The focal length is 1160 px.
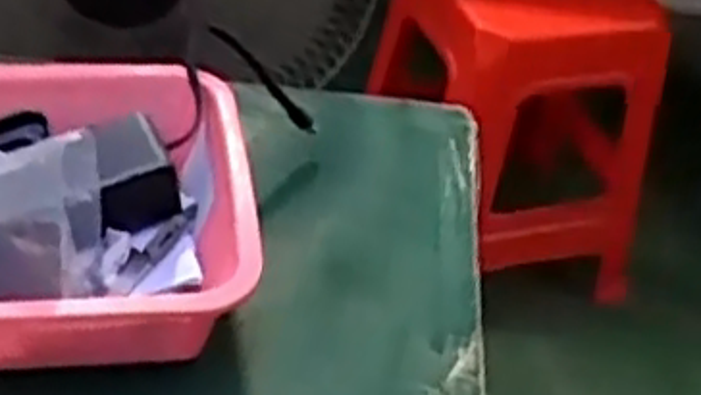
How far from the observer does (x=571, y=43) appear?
1.449 meters

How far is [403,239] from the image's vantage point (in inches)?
30.68

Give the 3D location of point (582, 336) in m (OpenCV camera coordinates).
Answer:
(0.334, 0.201, 1.692)

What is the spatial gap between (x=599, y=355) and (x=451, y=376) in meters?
1.064

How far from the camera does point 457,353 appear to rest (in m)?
0.688

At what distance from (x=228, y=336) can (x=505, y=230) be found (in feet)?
3.201

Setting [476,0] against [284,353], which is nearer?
[284,353]

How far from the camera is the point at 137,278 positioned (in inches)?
26.41

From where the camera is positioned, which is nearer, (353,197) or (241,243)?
(241,243)

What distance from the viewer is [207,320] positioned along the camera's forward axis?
61.2 centimetres

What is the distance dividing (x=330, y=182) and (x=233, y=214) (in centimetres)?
15.9

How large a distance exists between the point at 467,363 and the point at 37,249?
0.840 ft

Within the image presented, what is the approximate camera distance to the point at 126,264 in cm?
67.5

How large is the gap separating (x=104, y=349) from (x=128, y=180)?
4.36 inches

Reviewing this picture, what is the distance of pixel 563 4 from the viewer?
1472 millimetres

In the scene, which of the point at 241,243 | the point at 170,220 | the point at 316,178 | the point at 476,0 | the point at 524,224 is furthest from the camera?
the point at 524,224

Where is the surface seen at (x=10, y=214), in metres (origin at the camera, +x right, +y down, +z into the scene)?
(-0.188, 0.009, 0.631)

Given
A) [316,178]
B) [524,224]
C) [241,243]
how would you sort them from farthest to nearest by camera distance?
[524,224] > [316,178] > [241,243]

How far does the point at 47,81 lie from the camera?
708 millimetres

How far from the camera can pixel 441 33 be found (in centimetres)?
140.8

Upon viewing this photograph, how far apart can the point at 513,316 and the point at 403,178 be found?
871 mm

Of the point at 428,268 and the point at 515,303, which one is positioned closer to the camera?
the point at 428,268

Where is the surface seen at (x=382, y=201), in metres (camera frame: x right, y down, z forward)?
(0.022, 0.003, 0.798)
